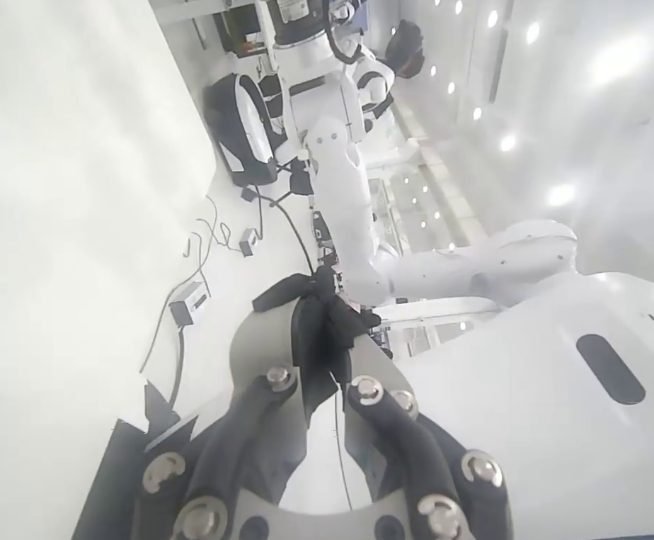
- depth of the spot at column 507, row 251 relative to the spot at column 578, row 472, how much more
A. 238 mm
B. 383 mm
C. 991 mm
D. 616 mm
- A
- If you measured straight from the spot at column 632, row 125 to the spot at column 507, row 251 with a ruler, what would you get?
A. 2575 mm
B. 4645 mm
C. 1427 mm
- B
- What's the camera depth reading for the spot at column 57, row 495?
A. 343 mm
B. 719 mm
C. 237 mm
D. 496 mm
- C
